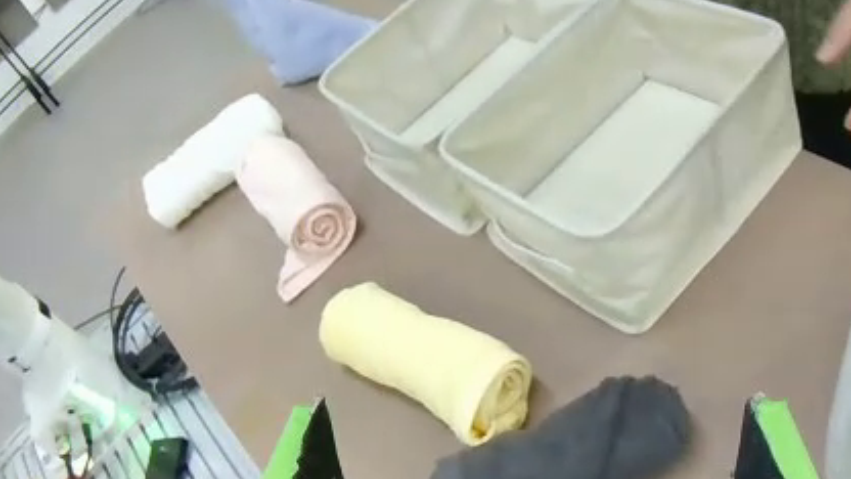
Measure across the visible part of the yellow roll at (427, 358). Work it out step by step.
Actual size ≈ 7.3 cm
Opposite edges: (406, 393), (451, 322)
Size in pixels = √((451 − 406)² + (393 − 322)²) = 84 px
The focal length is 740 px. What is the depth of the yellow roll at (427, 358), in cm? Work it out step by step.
Distance = focal length × actual size / size in pixels = 740 × 7.3 / 84 = 64.3 cm
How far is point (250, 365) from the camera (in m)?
0.77
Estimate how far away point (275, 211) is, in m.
0.81
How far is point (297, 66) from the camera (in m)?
1.06
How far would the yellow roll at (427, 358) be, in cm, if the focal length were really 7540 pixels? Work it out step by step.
Distance = focal length × actual size / size in pixels = 7540 × 7.3 / 84 = 655.3 cm
